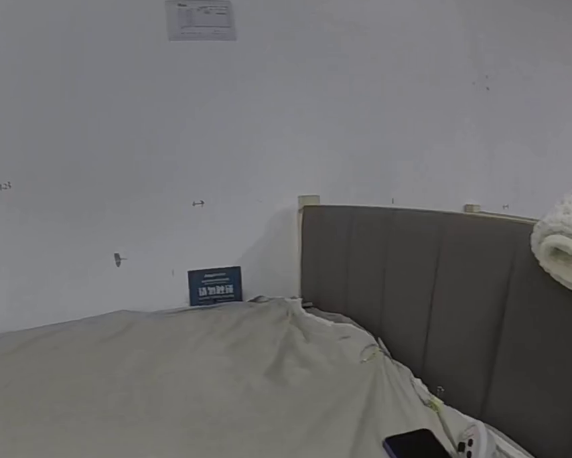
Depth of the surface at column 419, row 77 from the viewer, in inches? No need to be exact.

The camera is 59 inches from the surface at column 419, row 77.

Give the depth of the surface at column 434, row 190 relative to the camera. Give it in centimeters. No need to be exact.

I'd estimate 156 centimeters.

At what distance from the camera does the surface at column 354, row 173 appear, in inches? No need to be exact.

Somewhere near 56 inches.

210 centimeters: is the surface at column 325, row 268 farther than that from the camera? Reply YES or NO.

NO.

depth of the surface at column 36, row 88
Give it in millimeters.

I'd estimate 997 millimeters.

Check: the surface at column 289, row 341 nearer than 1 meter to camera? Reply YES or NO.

YES.

